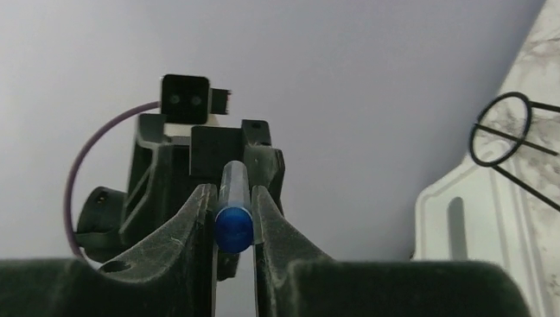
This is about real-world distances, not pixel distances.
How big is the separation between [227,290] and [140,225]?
59.0 centimetres

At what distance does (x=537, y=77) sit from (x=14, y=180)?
0.90 meters

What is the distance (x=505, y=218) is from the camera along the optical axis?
0.51 metres

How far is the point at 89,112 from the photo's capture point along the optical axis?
654 millimetres

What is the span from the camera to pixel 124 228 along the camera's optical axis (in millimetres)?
214

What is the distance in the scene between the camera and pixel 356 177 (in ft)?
2.32

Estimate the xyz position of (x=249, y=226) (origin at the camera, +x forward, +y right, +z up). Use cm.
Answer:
(11.6, -1.0, -2.1)

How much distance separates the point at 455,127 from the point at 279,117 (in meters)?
0.32

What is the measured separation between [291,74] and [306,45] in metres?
0.06

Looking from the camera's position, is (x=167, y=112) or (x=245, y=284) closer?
(x=167, y=112)

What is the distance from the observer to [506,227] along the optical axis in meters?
0.50

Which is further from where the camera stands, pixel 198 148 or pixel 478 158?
pixel 478 158

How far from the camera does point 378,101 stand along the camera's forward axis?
2.209ft

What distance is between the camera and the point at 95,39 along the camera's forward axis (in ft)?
2.04

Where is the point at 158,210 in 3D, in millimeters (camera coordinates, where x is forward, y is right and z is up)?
(202, -67, -28)

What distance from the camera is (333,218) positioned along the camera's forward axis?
0.73 metres

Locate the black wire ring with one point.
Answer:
[500,140]

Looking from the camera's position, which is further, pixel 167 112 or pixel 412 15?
pixel 412 15
